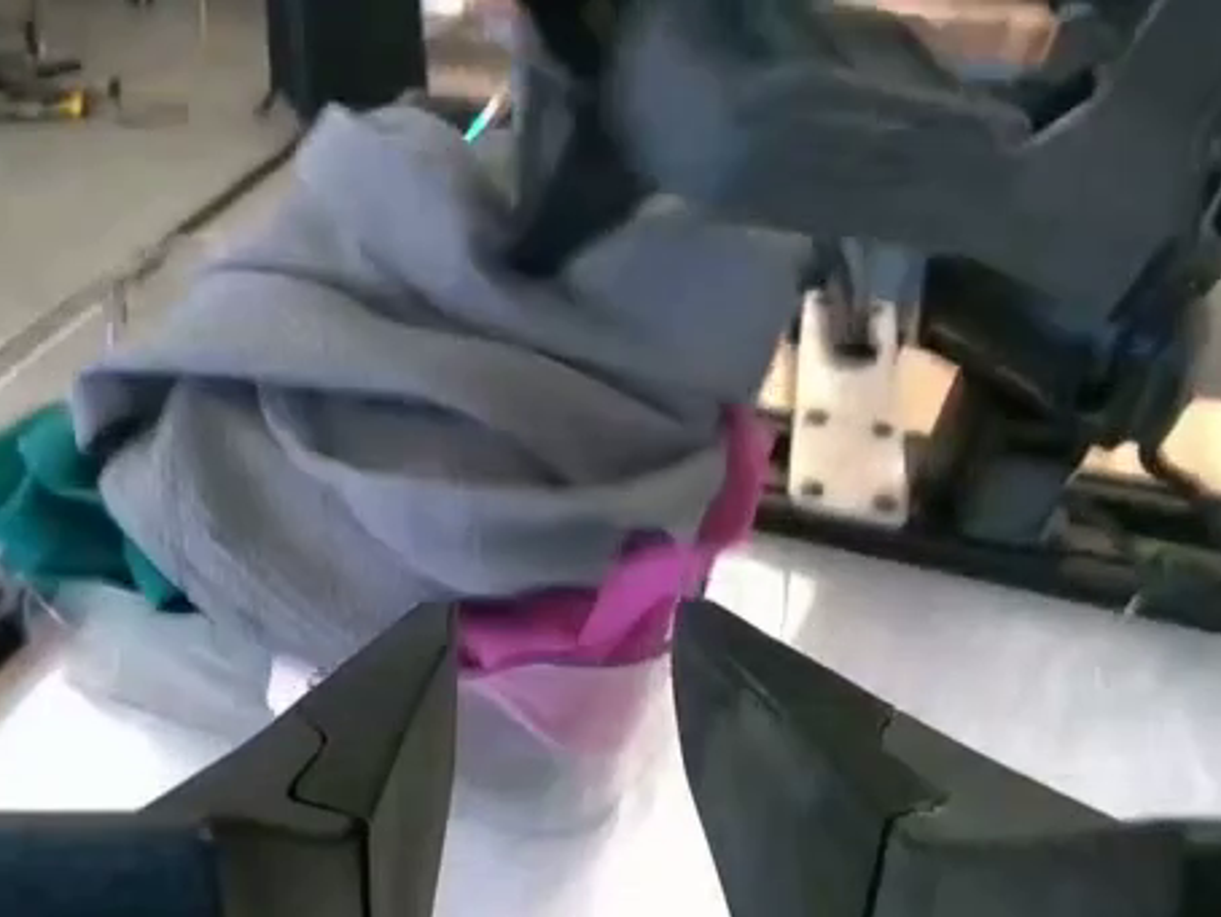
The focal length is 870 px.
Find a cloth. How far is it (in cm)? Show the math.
Position in the image: (402, 426)
Edge pixels: (167, 320), (705, 502)
Apparent size = sqrt((705 - 167)^2 + (502 - 320)^2) = 568 px
True size: about 13.9 cm
Depth = focal length * true size / apparent size = 870 * 13.9 / 568 = 21.3 cm
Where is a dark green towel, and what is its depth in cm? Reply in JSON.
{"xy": [25, 482], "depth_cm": 24.7}
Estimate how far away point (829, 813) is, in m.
0.068
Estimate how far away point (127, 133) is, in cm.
318.8
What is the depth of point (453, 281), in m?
0.198
